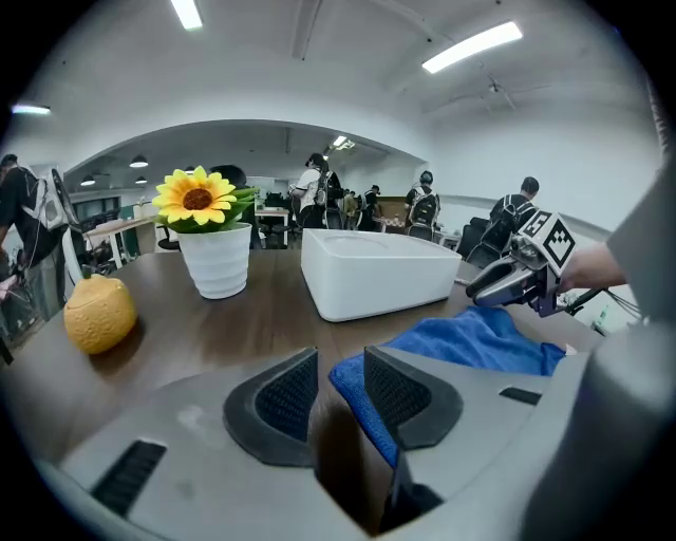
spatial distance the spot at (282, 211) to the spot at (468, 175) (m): 3.22
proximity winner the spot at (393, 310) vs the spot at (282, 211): spot at (393, 310)
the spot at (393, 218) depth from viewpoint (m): 3.72
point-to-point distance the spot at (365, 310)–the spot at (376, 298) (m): 0.02
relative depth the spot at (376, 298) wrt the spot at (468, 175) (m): -1.86
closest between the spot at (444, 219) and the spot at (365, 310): spot at (365, 310)
